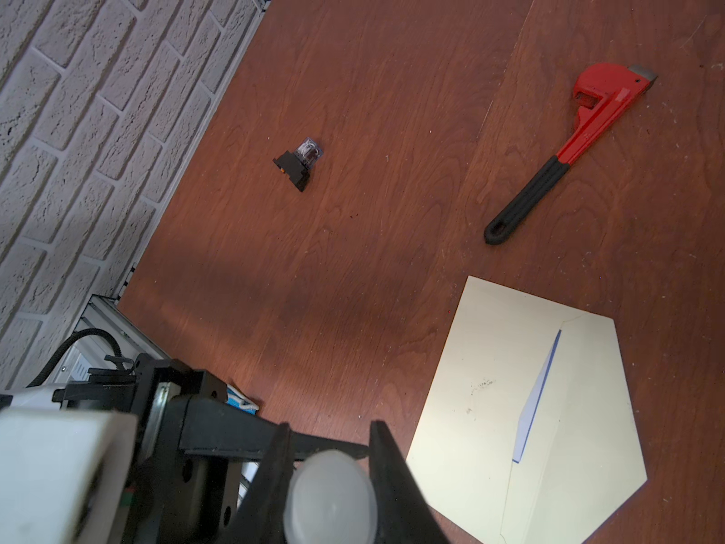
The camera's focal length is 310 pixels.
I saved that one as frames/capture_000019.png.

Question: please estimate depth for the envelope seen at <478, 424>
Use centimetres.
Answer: 31.9 cm

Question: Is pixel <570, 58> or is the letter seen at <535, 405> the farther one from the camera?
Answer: Pixel <570, 58>

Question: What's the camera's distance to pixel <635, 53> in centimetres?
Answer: 36.9 cm

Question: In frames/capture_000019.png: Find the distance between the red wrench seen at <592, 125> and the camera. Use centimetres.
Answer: 34.9 cm

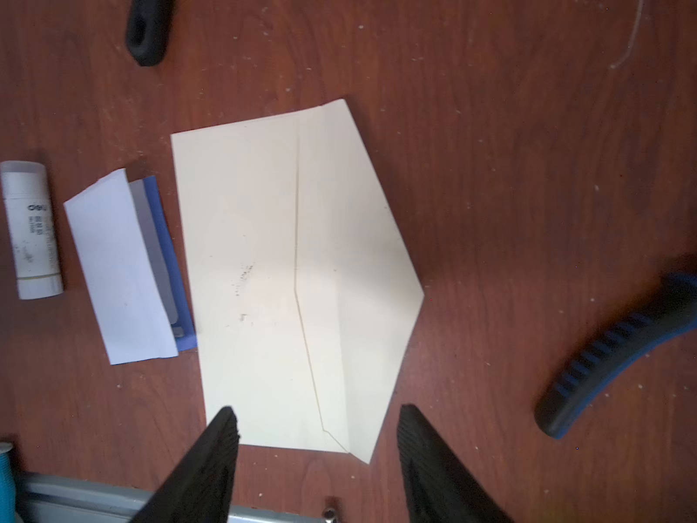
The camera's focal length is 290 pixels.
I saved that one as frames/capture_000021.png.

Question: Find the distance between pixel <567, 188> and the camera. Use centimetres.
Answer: 17.8 cm

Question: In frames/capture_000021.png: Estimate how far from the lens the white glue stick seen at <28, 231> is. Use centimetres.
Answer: 19.6 cm

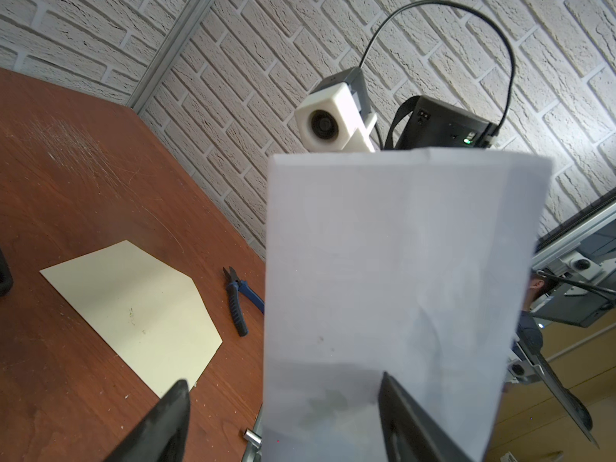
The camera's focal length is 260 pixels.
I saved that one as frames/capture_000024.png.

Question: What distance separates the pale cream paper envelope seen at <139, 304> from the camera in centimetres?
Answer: 34.2 cm

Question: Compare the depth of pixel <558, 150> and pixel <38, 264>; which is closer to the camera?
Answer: Pixel <38, 264>

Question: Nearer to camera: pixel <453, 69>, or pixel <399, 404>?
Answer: Pixel <399, 404>

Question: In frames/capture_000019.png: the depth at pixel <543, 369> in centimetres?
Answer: 31.5 cm

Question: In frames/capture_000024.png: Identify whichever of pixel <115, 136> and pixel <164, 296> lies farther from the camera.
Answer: Pixel <115, 136>

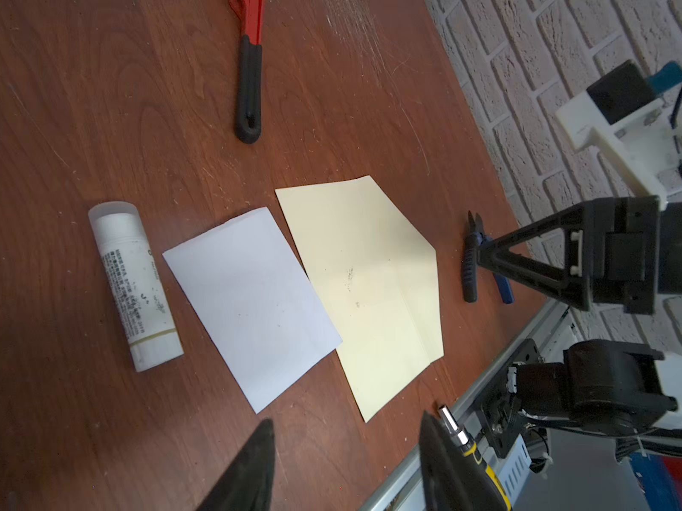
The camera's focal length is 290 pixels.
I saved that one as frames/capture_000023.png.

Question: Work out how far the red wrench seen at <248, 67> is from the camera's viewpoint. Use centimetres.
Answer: 29.2 cm

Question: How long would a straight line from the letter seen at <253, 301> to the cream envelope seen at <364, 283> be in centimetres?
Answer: 12.0 cm

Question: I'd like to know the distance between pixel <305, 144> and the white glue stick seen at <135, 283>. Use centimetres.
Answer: 21.1 cm

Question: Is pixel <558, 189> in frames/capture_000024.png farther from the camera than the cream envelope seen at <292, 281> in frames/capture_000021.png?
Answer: Yes

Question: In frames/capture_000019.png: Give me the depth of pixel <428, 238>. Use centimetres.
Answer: 38.6 cm

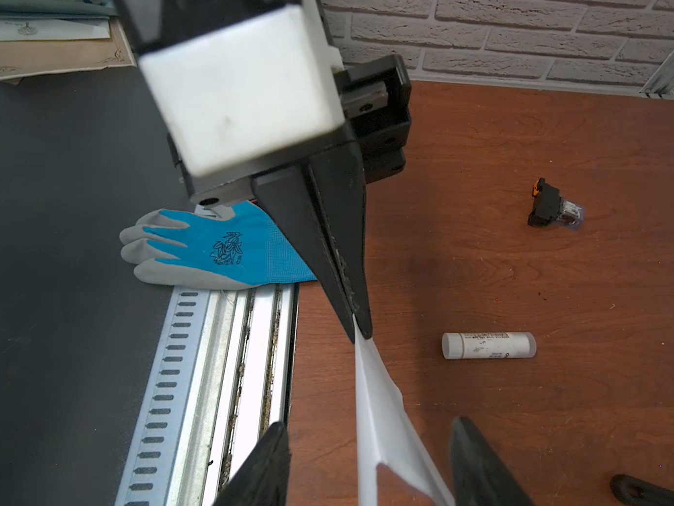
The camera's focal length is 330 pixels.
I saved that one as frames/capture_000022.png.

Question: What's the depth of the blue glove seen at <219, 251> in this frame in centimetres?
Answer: 39.0 cm

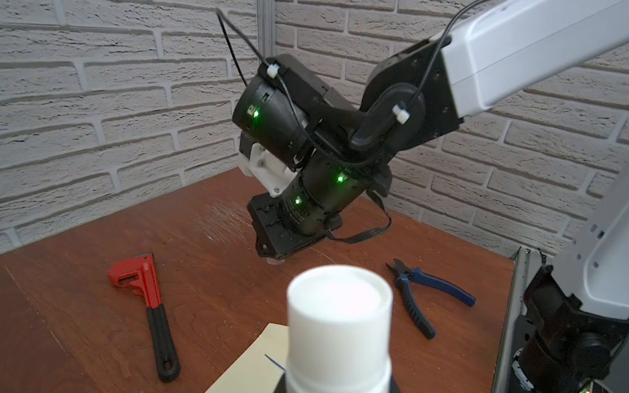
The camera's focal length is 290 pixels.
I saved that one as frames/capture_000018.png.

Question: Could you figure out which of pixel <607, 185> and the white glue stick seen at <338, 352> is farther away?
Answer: Pixel <607, 185>

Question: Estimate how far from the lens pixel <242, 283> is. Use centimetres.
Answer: 47.2 cm

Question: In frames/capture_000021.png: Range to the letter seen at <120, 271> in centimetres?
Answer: 20.3 cm

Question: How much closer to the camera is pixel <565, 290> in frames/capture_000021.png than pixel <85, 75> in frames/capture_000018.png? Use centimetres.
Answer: 37.6 cm

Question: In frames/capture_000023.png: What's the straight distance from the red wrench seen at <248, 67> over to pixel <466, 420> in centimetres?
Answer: 43.1 cm

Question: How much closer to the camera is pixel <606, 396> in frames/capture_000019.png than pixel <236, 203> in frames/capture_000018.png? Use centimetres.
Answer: 37.8 cm

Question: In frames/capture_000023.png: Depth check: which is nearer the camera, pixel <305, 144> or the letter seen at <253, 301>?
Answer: The letter seen at <253, 301>

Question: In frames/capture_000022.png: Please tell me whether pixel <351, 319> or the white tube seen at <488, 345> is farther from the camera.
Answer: The white tube seen at <488, 345>

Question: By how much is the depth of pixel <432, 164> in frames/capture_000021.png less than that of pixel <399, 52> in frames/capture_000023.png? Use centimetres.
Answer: 33.1 cm

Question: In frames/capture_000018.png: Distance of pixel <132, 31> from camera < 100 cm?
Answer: Yes

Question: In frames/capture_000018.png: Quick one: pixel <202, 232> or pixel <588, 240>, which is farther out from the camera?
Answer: Pixel <202, 232>

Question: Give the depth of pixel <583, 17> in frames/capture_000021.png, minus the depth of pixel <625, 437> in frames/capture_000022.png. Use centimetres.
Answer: -14.7 cm

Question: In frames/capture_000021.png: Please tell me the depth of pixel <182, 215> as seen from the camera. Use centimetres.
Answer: 20.3 cm

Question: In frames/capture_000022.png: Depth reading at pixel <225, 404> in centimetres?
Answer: 33.6 cm

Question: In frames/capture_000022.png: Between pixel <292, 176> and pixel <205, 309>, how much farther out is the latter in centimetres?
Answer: 24.7 cm

